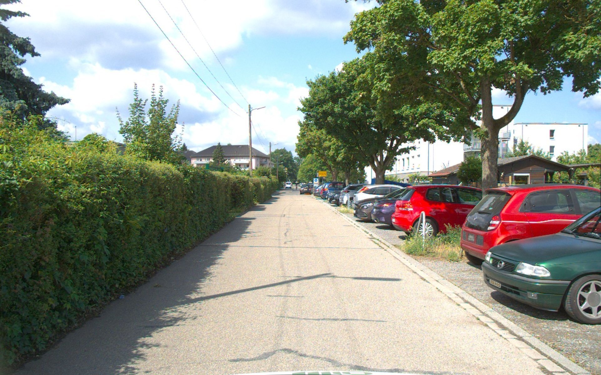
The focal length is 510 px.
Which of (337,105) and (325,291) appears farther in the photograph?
(337,105)

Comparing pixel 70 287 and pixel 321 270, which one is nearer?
pixel 70 287

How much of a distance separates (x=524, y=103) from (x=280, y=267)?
644 cm

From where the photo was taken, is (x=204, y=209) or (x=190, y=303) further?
(x=204, y=209)

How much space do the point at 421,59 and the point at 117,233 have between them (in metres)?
7.26

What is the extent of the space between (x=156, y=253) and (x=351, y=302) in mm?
4099

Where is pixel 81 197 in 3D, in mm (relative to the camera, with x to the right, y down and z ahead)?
(-2347, 124, 5296)

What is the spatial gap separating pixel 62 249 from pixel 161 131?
26.1 feet

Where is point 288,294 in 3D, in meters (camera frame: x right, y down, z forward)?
(-0.24, 1.46, 7.00)

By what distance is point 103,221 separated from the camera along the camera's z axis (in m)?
6.10

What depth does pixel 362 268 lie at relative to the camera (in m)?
9.20

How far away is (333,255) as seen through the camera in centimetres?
1074

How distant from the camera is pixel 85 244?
556 cm

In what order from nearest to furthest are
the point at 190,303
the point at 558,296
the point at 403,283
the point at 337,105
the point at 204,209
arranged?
the point at 558,296 < the point at 190,303 < the point at 403,283 < the point at 204,209 < the point at 337,105

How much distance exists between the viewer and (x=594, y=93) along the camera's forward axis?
935cm

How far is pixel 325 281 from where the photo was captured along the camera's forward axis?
7.89 m

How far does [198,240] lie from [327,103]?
15.1 meters

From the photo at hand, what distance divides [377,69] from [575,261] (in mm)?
6428

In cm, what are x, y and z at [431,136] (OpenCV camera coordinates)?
(585, -213, 2351)

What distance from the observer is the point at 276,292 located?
22.9 feet

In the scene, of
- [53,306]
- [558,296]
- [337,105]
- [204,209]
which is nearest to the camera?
[53,306]

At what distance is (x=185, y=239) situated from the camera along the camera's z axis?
11.5m

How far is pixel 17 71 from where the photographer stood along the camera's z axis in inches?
1070
